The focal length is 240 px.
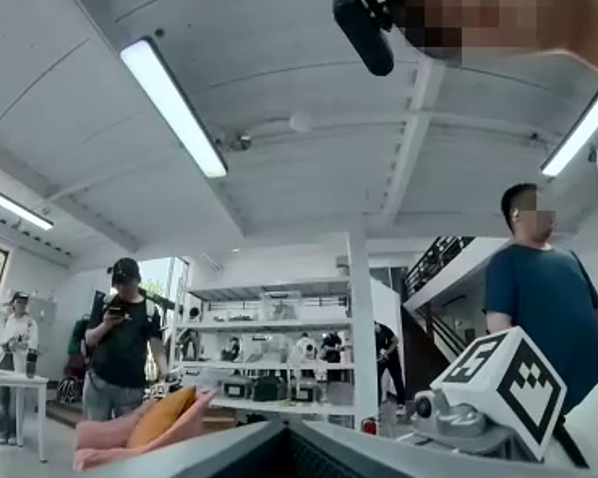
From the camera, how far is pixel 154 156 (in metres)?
2.16

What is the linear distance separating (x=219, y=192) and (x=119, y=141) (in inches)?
43.37

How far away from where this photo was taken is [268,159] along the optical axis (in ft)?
7.80

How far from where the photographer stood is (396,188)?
2.52m

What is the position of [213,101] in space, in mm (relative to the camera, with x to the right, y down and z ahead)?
(-633, -1087, 1791)

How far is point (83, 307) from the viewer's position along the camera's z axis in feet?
12.60

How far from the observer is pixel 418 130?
72.46 inches

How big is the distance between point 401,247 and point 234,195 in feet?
17.60

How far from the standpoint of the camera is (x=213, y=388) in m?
2.13

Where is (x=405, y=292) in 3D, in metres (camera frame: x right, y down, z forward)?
(3.439, 1.597, 7.399)

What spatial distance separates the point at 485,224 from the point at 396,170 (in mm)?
1729

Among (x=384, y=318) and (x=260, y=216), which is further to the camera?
(x=384, y=318)

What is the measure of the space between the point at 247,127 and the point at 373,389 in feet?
8.90

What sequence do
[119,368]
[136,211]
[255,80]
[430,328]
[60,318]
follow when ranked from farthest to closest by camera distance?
[430,328], [60,318], [136,211], [255,80], [119,368]

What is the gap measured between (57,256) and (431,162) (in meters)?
6.01

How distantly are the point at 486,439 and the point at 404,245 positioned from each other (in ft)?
23.65

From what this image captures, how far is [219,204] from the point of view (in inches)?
102.92

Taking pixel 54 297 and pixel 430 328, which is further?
pixel 430 328

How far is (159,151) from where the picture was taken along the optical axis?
213.2 centimetres

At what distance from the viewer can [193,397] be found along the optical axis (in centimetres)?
105.0

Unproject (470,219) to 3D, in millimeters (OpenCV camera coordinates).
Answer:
(2312, -356, 3045)

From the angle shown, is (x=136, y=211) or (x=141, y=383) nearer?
(x=141, y=383)

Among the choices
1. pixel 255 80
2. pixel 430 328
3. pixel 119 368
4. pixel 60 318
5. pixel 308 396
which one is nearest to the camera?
pixel 119 368
